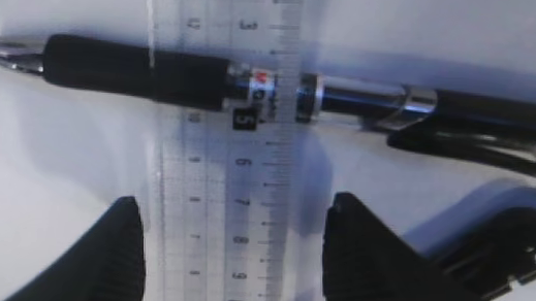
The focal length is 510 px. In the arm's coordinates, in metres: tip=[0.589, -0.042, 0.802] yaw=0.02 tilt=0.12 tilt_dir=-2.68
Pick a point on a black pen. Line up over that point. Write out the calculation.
Black pen: at (214, 77)
Where the gripper would land: (230, 207)
Offset right in the picture: about -0.003 m
Offset up in the picture: about 0.034 m
Picture right, in the arm's axes = (cos(yaw), sin(yaw)) = (cos(0.02), sin(0.02)) = (1.000, 0.020)
Picture up, in the arm's axes = (-sin(yaw), cos(yaw)) = (-0.020, 1.000)
Move = offset right * picture right + offset up * picture up = -0.003 * (1.000, 0.020) + 0.034 * (-0.020, 1.000) = (-0.004, 0.034) m
New position = tip + move = (0.589, -0.042) + (-0.004, 0.034) = (0.585, -0.008) m
Length of the move = sqrt((-0.004)^2 + 0.034^2) = 0.034 m
Lined up before moving (within 0.02 m)? 0.034 >= 0.02, so no
